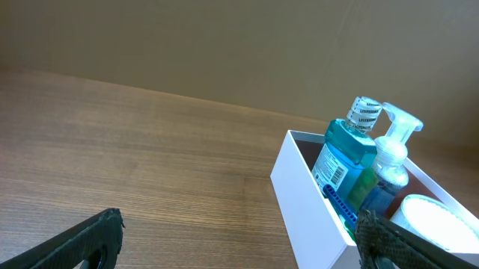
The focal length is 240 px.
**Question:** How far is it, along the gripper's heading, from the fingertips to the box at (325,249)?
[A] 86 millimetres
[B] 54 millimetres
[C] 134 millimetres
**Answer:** A

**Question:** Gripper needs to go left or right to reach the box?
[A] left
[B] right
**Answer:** B

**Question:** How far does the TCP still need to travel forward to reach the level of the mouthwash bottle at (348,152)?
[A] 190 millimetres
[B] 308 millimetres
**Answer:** A

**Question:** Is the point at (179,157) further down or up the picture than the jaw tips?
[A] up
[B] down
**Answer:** A

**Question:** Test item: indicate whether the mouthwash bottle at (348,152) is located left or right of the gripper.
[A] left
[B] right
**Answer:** B

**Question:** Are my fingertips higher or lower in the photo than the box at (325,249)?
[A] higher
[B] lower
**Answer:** A

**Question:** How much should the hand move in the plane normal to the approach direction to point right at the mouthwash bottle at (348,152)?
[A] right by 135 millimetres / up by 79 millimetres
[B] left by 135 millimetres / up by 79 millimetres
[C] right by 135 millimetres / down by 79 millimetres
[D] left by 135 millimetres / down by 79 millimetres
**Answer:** C

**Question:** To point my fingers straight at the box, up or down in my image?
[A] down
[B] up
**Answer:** A

